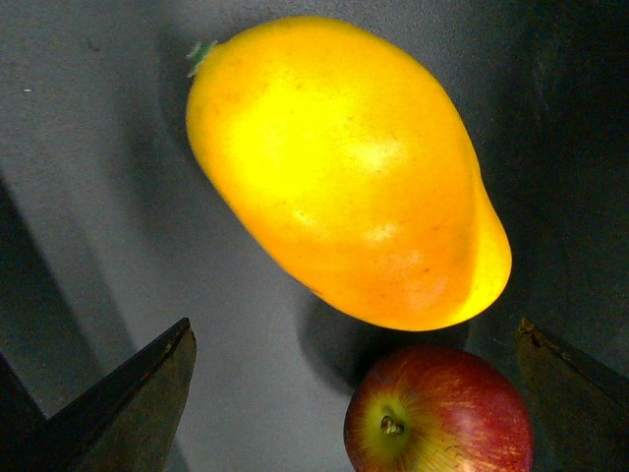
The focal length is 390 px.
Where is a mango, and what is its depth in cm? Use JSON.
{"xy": [344, 166], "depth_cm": 8.2}
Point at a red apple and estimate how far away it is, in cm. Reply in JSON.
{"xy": [437, 413], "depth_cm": 13.4}
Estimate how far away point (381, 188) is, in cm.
8.5
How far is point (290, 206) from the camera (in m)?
0.086
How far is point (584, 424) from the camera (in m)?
0.078
